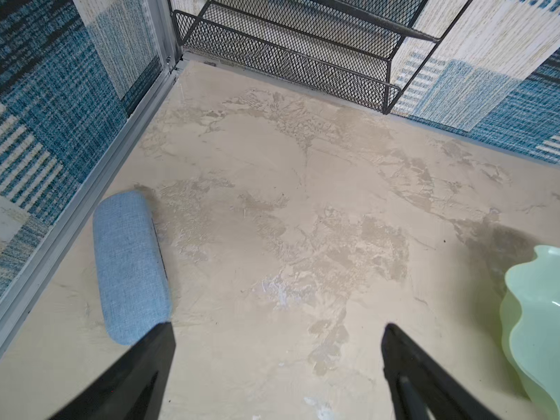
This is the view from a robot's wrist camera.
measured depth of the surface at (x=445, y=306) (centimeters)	32
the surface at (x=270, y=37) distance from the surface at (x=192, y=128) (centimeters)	20
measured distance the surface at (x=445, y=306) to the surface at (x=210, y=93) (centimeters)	48
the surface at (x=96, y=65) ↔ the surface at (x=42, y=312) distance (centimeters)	31
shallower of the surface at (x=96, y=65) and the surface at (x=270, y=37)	surface at (x=96, y=65)
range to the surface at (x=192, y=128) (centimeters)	38
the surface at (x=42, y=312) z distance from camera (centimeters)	25
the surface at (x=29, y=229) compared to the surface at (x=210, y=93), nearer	surface at (x=29, y=229)
